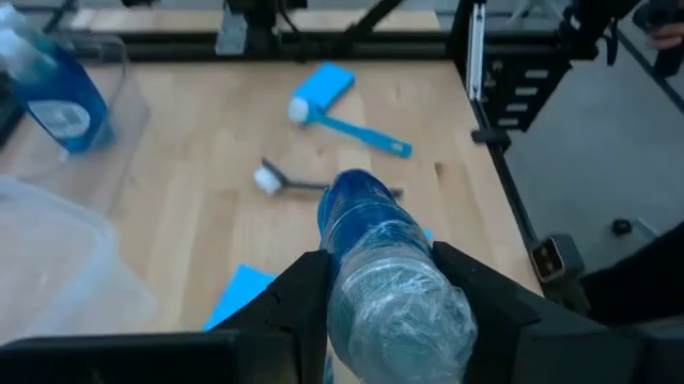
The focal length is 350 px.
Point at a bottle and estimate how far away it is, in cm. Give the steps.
Location: (53, 89)
Opposite edges: (29, 112), (79, 63)
Size in pixels = √((79 − 29)² + (112 − 63)²) = 70 px
Physical size ≈ 8.7 cm
Depth = focal length × physical size / size in pixels = 350 × 8.7 / 70 = 43.5 cm
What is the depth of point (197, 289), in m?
0.395
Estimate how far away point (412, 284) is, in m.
0.069
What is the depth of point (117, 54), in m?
0.611
